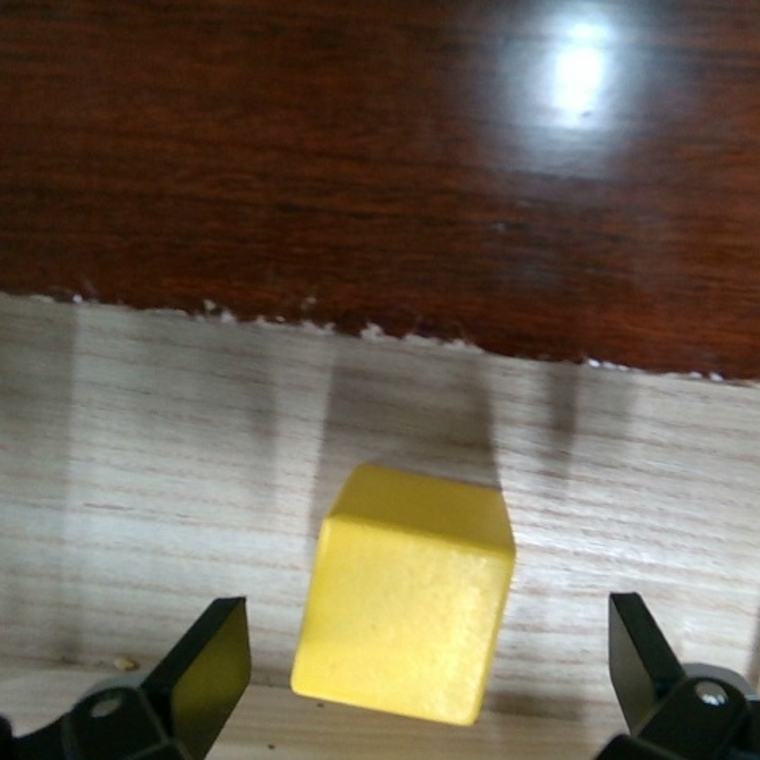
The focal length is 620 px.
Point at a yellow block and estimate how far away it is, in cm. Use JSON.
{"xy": [414, 562], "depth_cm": 15.0}
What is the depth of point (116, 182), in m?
0.098
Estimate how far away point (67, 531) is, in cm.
19.4
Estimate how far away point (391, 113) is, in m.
0.099
